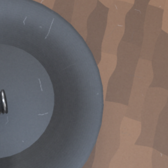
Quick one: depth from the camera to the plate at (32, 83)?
15.0 cm
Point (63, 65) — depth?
15.3 cm
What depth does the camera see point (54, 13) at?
15.1 cm
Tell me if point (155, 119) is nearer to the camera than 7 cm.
No
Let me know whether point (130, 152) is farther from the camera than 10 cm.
Yes
